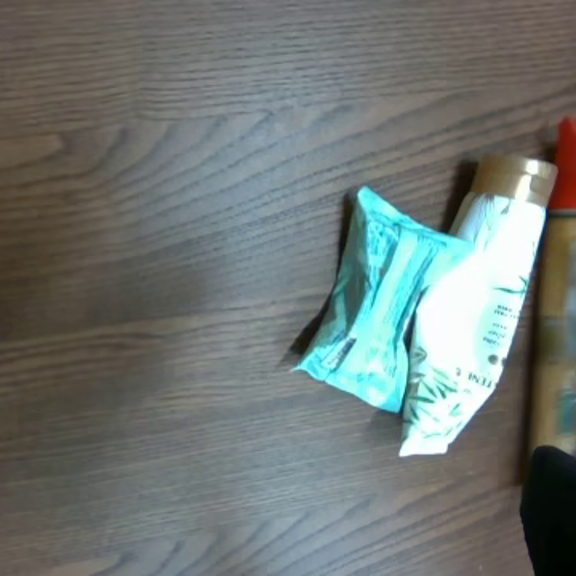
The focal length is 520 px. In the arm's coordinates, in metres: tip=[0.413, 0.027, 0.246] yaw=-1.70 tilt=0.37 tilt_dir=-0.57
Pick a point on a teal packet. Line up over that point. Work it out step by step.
Teal packet: pixel (399, 255)
Spot straight below the gripper: (178, 294)
Error right in the picture: about 0.134 m
Error up in the picture: about 0.029 m
Picture right, in the arm's axes = (cos(yaw), sin(yaw)) = (cos(-1.70), sin(-1.70)) = (-0.129, -0.992)
Picture up, in the arm's axes = (-sin(yaw), cos(yaw)) = (0.992, -0.129)
Move = error right * picture right + error up * picture up = 0.134 * (-0.129, -0.992) + 0.029 * (0.992, -0.129) = (0.011, -0.137) m
Goal = tip + move = (0.413, 0.027) + (0.011, -0.137) = (0.424, -0.110) m
Length of the move = sqrt(0.011^2 + (-0.137)^2) = 0.137 m
Lined up already (within 0.02 m)? 0.137 >= 0.02, so no
